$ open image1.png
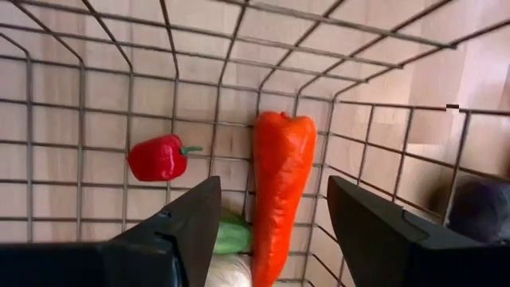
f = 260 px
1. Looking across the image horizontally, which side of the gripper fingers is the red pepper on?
left
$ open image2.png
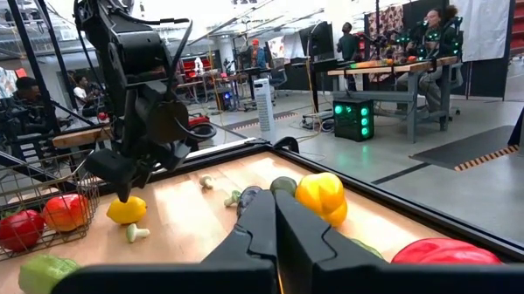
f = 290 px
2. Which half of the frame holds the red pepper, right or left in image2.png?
right
